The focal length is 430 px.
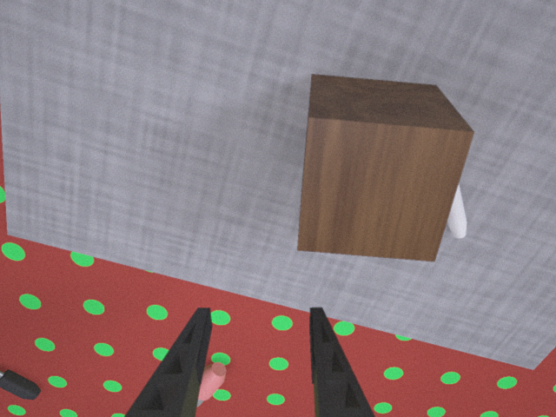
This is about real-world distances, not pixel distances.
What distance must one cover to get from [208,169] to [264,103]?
0.042 meters

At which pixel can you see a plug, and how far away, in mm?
[211,380], 263 mm

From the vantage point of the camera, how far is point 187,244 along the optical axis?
0.737 ft

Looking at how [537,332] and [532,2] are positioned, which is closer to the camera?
[532,2]

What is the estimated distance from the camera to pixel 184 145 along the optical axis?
19.5 cm

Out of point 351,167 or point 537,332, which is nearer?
point 351,167

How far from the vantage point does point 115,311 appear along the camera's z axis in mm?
257

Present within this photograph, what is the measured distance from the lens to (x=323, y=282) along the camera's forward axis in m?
0.231

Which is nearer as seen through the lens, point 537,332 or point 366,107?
point 366,107

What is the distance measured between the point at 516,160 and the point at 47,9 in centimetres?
20.1

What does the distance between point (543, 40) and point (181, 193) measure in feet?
0.544

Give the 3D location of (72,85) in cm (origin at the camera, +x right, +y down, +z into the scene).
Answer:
(-8.5, -5.1, 18.5)

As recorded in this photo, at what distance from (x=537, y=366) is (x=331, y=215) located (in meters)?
0.200

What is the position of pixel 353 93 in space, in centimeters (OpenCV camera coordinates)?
(2.7, -4.2, 15.4)

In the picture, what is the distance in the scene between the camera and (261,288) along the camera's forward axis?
237 mm

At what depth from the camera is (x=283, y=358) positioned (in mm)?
268

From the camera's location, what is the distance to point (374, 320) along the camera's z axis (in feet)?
0.796

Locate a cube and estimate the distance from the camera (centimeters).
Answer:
(380, 168), 13.7 centimeters

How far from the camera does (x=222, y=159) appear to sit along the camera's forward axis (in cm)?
19.7
